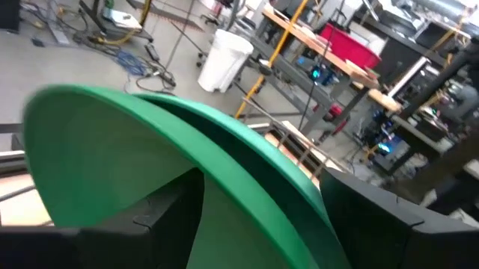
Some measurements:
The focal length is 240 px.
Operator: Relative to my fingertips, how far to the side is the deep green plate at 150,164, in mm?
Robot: Left 64mm
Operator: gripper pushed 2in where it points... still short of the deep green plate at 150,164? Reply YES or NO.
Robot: NO
